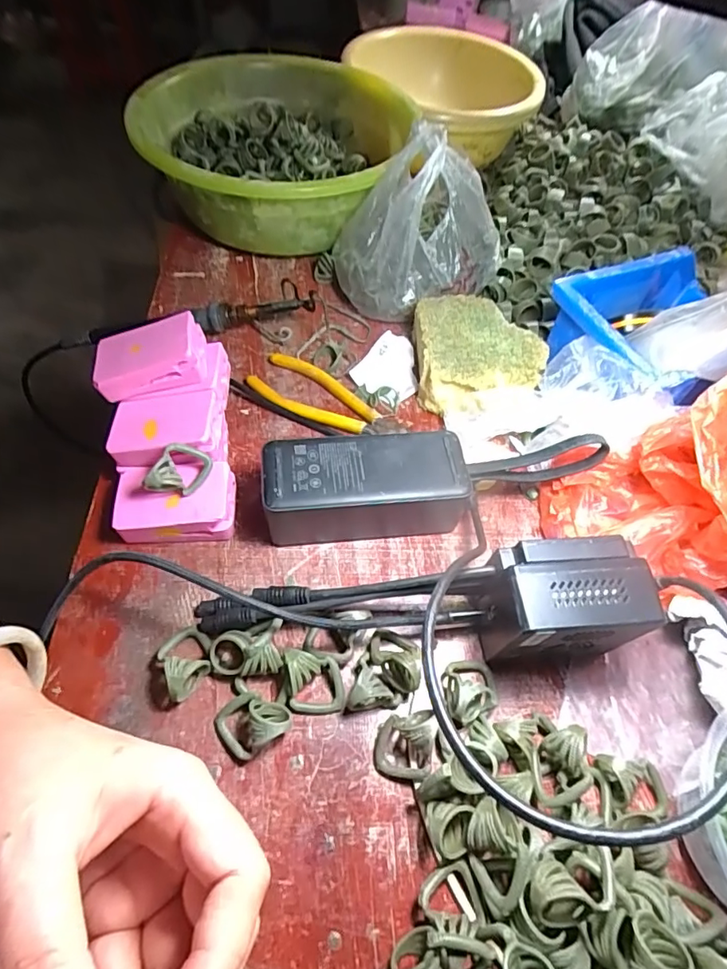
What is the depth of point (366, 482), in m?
0.325
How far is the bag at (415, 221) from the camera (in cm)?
44.6
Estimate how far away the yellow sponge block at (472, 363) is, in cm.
42.7
